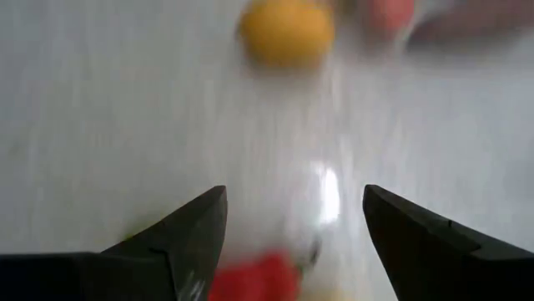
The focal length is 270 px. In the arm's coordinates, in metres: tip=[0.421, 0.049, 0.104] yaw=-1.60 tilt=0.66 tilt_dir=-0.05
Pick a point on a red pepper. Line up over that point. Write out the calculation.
Red pepper: at (262, 280)
Spot straight below the gripper: (279, 218)
Offset right in the image ≈ -0.013 m
Offset up in the image ≈ -0.041 m
Image right, in the arm's axes = (cos(yaw), sin(yaw)) = (cos(-1.60), sin(-1.60)) = (-0.029, -1.000)
Image up, in the arm's axes = (-sin(yaw), cos(yaw)) = (1.000, -0.029)
Move = offset right * image right + offset up * image up = -0.013 * (-0.029, -1.000) + (-0.041) * (1.000, -0.029) = (-0.041, 0.014) m
Goal = tip + move = (0.421, 0.049) + (-0.041, 0.014) = (0.380, 0.063) m
Length of the move = sqrt((-0.041)^2 + 0.014^2) = 0.043 m
Lined up to begin with (within 0.02 m)? 0.043 >= 0.02, so no
